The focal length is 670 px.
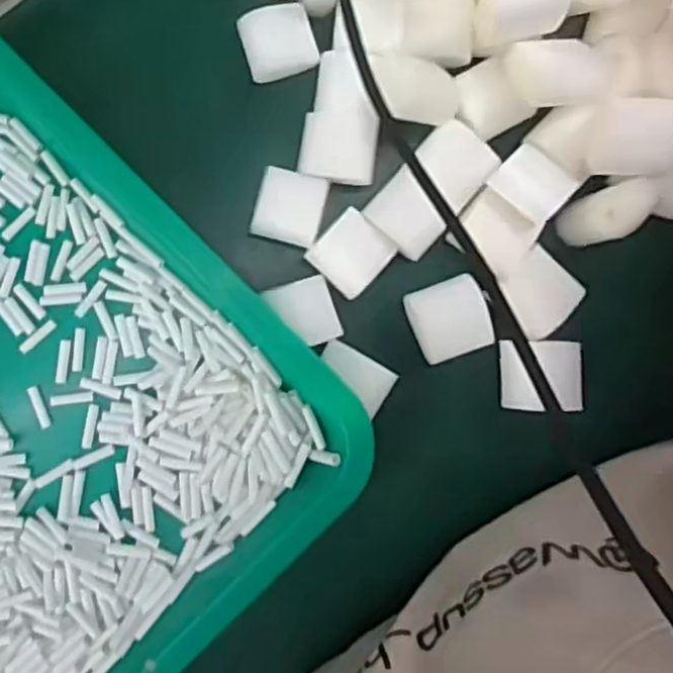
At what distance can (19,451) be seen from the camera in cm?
33.2

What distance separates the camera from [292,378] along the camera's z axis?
0.341 m

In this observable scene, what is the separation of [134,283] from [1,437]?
106 millimetres

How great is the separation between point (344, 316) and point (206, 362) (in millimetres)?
74

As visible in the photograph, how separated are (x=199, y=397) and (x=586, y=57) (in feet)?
0.810

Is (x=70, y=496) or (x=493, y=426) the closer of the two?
(x=70, y=496)

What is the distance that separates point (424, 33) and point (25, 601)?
1.149ft

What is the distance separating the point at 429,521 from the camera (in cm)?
37.1

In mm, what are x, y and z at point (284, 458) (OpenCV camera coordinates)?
(-29, 58, 342)

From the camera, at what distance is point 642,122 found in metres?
0.340

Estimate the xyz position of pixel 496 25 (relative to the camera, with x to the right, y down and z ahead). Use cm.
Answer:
(7.6, -15.3, 33.9)

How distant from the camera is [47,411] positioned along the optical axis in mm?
334

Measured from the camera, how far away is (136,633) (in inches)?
13.22

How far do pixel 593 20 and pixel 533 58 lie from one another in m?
0.046

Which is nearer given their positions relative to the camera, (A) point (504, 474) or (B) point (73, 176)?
(B) point (73, 176)

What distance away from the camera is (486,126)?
35.0 centimetres

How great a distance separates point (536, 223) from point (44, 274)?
24.8 centimetres

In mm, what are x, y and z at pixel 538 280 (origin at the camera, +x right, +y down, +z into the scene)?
(94, -30, 361)

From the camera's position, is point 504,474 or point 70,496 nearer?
point 70,496

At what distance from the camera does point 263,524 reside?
1.119ft

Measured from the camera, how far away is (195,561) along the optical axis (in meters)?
0.346
